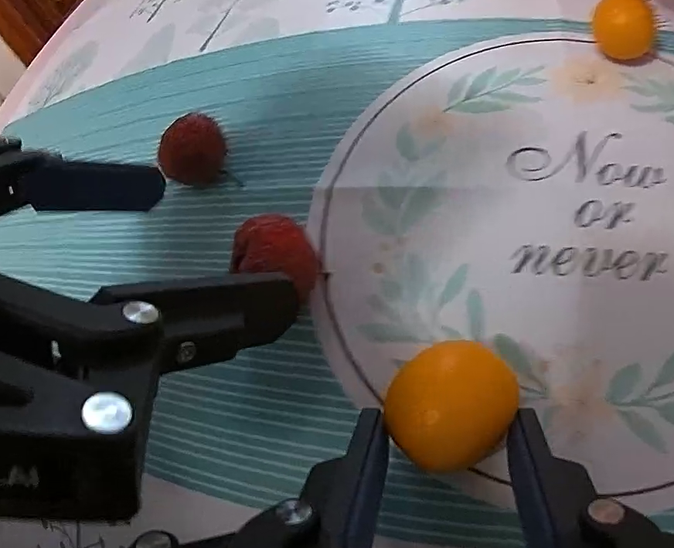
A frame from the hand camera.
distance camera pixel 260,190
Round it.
The depth is 20 centimetres.
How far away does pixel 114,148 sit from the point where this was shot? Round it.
26 centimetres, roughly.
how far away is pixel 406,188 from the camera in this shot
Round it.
Around 17 centimetres.
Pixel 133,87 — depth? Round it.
Roughly 29 centimetres.
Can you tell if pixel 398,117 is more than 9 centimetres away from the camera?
Yes.
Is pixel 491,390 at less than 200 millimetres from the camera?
Yes.
